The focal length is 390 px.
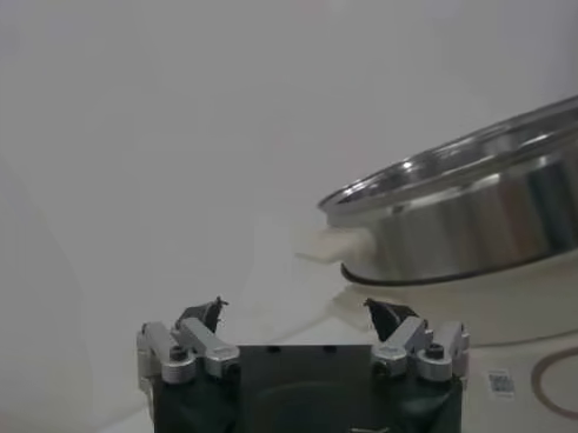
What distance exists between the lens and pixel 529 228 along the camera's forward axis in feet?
0.786

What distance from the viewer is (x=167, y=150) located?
60.2 cm

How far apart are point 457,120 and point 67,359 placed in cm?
78.4

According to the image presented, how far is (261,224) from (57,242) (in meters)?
0.318

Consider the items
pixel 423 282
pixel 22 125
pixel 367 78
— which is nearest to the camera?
pixel 423 282

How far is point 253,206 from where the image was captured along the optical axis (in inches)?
25.35

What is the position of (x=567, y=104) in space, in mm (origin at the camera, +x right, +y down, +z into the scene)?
(280, -113, 396)

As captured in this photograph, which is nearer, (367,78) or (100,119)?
(100,119)

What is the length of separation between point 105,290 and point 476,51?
774 millimetres

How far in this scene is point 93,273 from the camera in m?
0.591

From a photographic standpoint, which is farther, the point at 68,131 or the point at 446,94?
the point at 446,94

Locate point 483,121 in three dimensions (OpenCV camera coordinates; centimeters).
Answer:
(36.4, -17.7, 73.7)

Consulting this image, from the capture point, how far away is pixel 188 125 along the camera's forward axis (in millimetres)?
606

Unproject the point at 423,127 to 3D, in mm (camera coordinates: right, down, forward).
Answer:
(242, -160, 709)

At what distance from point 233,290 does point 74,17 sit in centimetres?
47.8

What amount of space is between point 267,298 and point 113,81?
0.421 m

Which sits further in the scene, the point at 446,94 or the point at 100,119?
the point at 446,94

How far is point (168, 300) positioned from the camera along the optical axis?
24.55 inches

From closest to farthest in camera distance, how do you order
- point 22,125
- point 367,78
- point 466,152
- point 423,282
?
point 423,282, point 466,152, point 22,125, point 367,78

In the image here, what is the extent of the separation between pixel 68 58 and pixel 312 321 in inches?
22.36

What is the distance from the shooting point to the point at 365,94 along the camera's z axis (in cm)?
67.8

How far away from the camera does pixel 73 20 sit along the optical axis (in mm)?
548

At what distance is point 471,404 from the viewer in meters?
0.279
